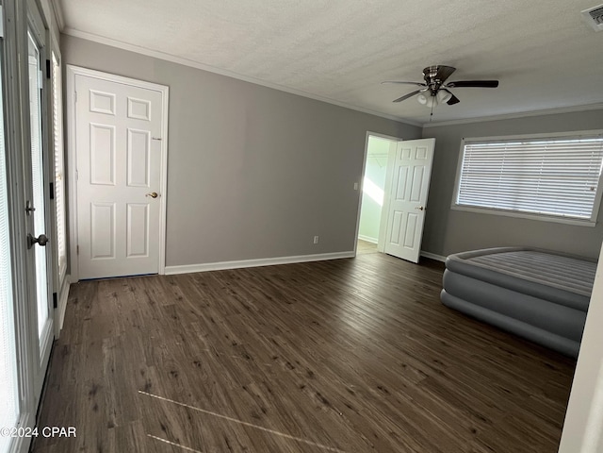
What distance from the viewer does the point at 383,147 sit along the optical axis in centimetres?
698

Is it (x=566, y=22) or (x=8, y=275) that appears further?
(x=566, y=22)

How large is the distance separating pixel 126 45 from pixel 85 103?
2.42 ft

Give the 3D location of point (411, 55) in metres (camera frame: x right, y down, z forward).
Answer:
(1.02, -1.59, 2.87)

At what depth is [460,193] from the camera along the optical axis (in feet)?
17.9

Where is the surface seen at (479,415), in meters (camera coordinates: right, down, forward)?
(1.06, 1.13, 1.85)

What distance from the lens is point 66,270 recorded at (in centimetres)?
320

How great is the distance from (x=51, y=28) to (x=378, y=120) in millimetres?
4441

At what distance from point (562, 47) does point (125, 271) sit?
15.5ft

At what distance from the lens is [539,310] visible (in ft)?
8.95

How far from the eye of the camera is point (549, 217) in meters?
4.41

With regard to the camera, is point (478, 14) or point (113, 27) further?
point (113, 27)

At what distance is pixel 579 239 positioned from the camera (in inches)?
163

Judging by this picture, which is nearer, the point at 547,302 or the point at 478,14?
the point at 478,14

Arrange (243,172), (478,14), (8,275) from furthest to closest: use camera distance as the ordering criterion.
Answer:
(243,172) > (478,14) > (8,275)

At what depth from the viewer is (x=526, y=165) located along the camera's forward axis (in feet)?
15.3

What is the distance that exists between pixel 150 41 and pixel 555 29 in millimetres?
3517

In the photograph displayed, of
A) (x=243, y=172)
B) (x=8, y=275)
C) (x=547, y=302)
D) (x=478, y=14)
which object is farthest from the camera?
(x=243, y=172)

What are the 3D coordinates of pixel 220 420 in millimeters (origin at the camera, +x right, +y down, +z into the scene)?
(-435, 1034, 1654)

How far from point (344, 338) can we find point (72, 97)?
3450mm

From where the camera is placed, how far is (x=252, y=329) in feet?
8.65

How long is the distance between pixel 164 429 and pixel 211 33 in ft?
9.93

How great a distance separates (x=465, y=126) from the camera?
5348 mm
